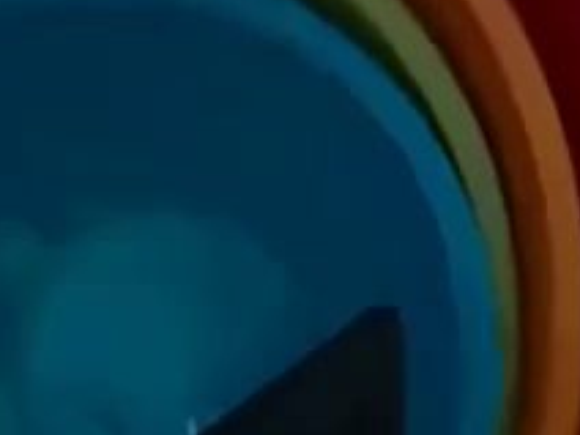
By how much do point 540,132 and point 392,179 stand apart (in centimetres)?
3.1

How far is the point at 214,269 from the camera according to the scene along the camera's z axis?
7.98 inches

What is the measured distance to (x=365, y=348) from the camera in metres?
0.090

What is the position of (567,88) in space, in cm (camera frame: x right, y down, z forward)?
(5.2, -2.4, 16.1)

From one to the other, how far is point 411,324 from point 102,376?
0.072 metres

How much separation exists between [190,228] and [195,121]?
25 mm

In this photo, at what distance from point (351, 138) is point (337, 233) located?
0.068 feet

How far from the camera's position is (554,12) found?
0.160 metres

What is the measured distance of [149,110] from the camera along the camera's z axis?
0.195 meters

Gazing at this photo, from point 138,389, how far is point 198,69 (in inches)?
2.80

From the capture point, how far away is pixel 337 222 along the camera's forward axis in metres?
0.187

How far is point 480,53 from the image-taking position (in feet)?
0.545

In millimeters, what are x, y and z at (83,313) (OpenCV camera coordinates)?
(-44, 21, 207)

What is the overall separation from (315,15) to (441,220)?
4.8 cm

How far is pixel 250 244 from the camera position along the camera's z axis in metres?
0.200

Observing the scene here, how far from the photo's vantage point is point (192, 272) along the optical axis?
204mm

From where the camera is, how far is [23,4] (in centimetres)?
18.3

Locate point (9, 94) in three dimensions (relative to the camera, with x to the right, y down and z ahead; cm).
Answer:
(-5.6, -2.5, 19.4)
